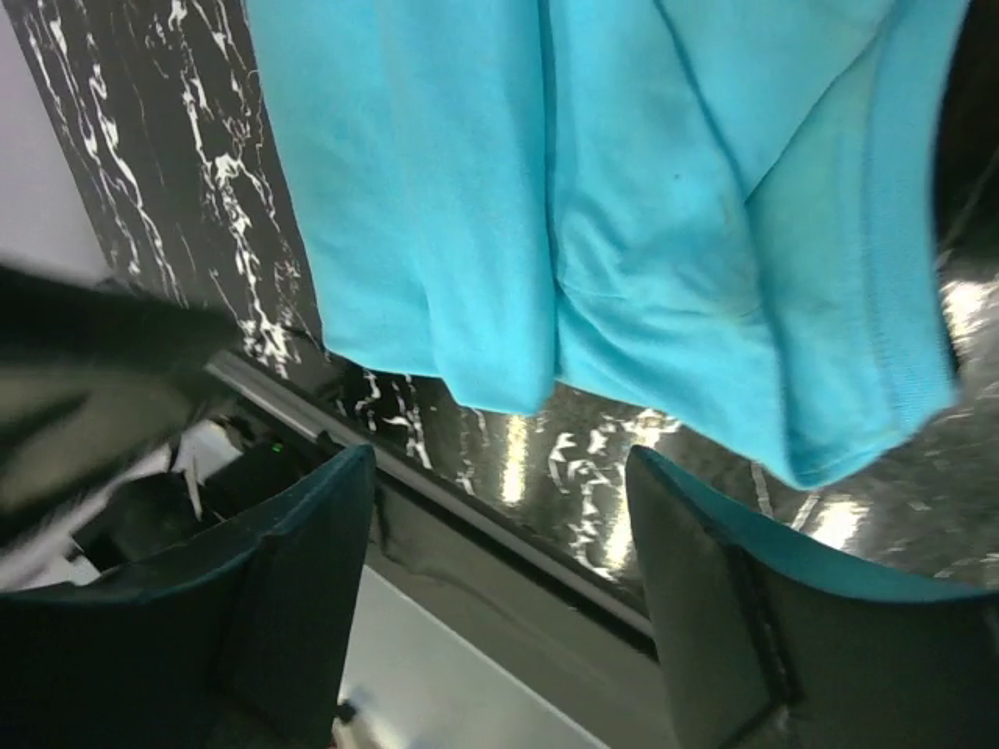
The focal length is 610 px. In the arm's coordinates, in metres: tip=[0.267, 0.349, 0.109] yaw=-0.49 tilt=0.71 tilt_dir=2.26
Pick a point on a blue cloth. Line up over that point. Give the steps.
Blue cloth: at (657, 203)
Where the gripper would land: (663, 317)
Error right in the picture ≈ -0.010 m
Error up in the picture ≈ 0.036 m
Picture right, in the arm's axes = (cos(yaw), sin(yaw)) = (cos(-0.49), sin(-0.49)) = (0.882, -0.471)
Picture up, in the arm's axes = (-sin(yaw), cos(yaw)) = (0.471, 0.882)
Move = error right * picture right + error up * picture up = -0.010 * (0.882, -0.471) + 0.036 * (0.471, 0.882) = (0.008, 0.036) m
Goal = tip + move = (0.267, 0.349) + (0.008, 0.036) = (0.275, 0.385) m
Distance to move = sqrt(0.008^2 + 0.036^2) = 0.037 m
Already lined up (within 0.02 m)? 0.037 >= 0.02, so no
